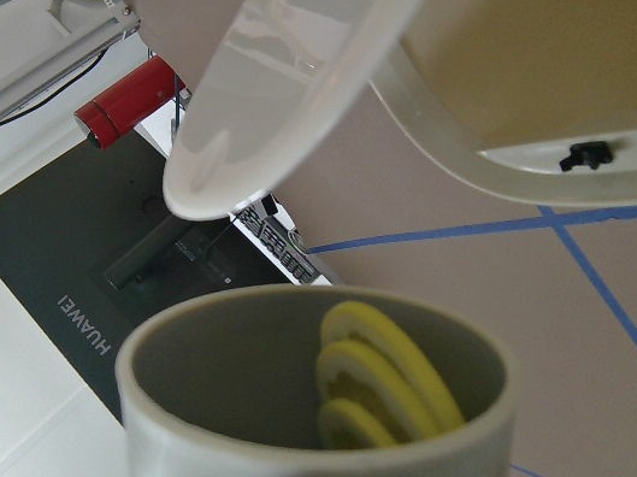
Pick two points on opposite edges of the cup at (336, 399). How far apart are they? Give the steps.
Actual span ≈ 7.4 cm
Edges: (122, 399), (515, 399)
Span in the image = 515 - 122 = 393 px
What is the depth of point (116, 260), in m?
0.843
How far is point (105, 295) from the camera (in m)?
0.819
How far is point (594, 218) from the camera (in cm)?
35.9
